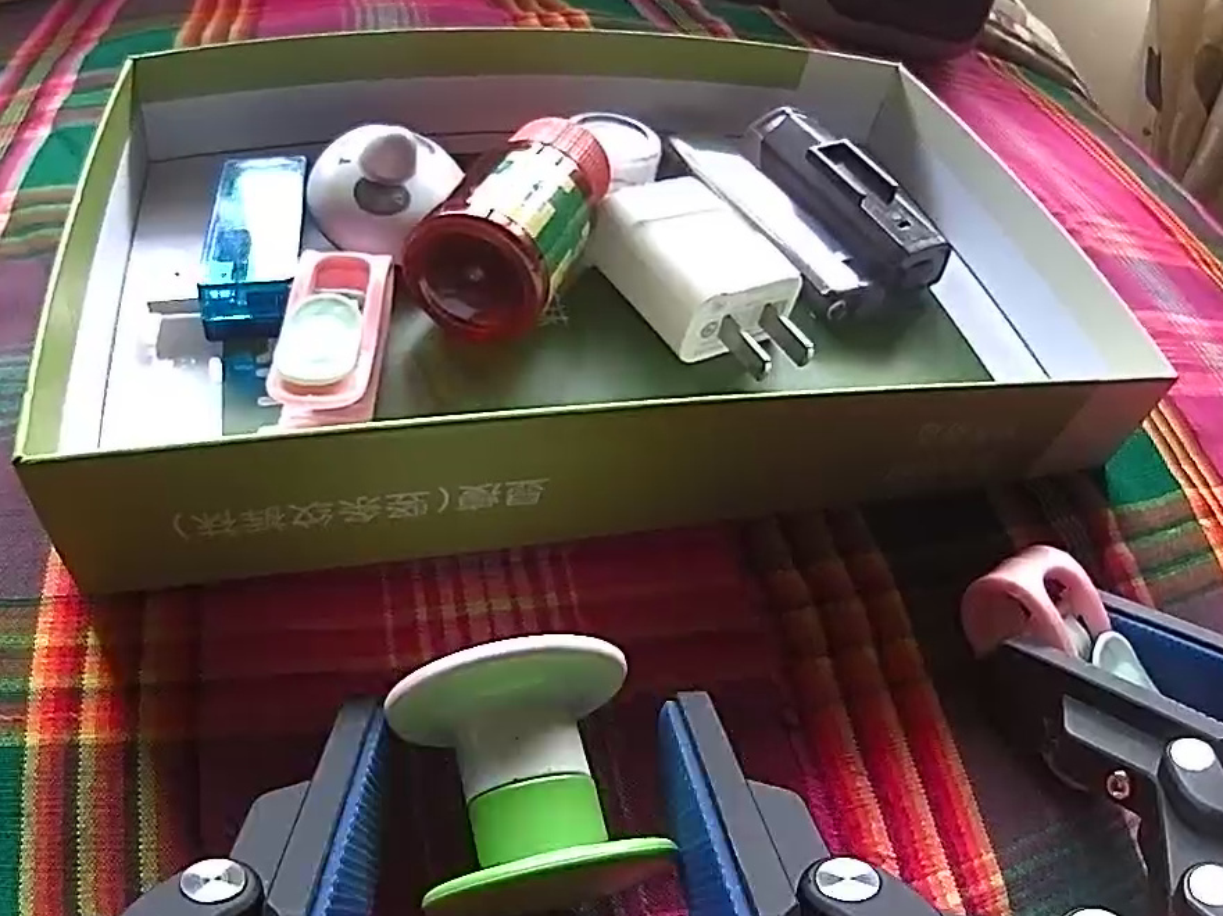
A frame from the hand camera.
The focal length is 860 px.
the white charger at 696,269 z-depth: 18cm.
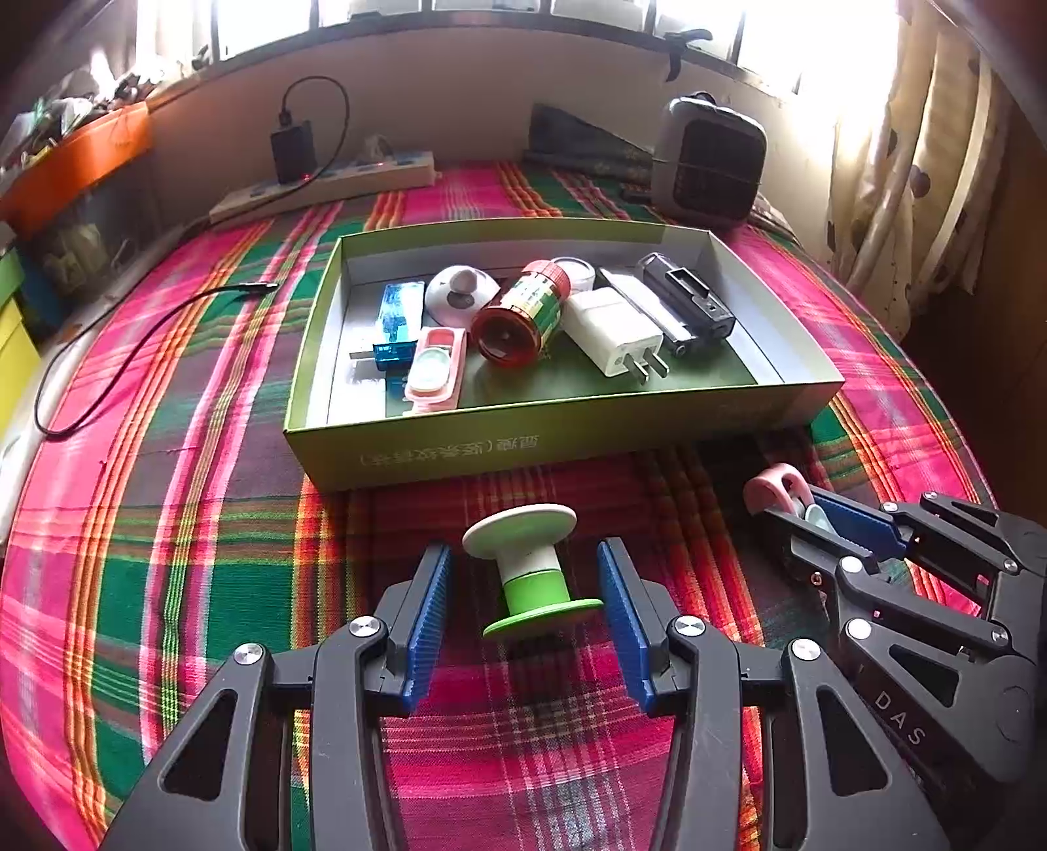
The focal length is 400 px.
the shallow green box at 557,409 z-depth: 13cm.
